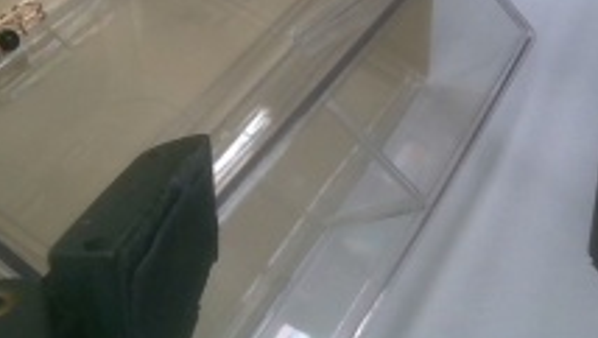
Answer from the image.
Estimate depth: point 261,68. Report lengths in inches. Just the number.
8.8
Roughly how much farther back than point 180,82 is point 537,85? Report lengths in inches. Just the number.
7.6
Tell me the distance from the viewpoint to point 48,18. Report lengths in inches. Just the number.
8.7
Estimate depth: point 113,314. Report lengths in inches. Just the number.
2.8
